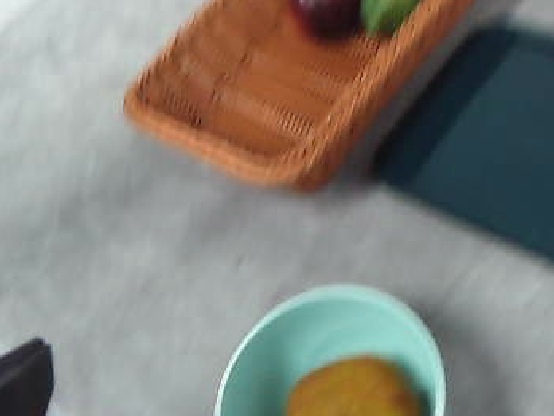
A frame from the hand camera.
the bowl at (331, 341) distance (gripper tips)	30 centimeters
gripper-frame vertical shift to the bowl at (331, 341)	down by 16 centimeters
